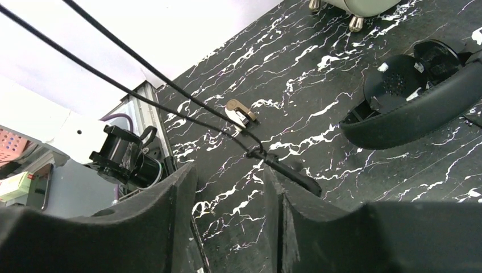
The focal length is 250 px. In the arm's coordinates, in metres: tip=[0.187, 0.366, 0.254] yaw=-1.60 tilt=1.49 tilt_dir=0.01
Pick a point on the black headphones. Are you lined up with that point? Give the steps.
Black headphones: pixel (419, 81)
Where the gripper would land, going straight down: (309, 244)
Gap right in the image ≈ 0.195 m
Gap up in the image ≈ 0.194 m
Image right, in the arm's axes = (cos(yaw), sin(yaw)) = (cos(-1.60), sin(-1.60)) = (-0.029, -1.000)
Image up, in the arm's axes = (-sin(yaw), cos(yaw)) = (1.000, -0.029)
Move = gap right × image right + gap up × image up = 0.195 × (-0.029, -1.000) + 0.194 × (1.000, -0.029) = (0.188, -0.201) m
Target = tip + move = (0.187, 0.366) + (0.188, -0.201) = (0.375, 0.165) m
Length of the move = √(0.188² + (-0.201)²) = 0.275 m
Lined up (within 0.02 m)? 0.275 ≥ 0.02, so no
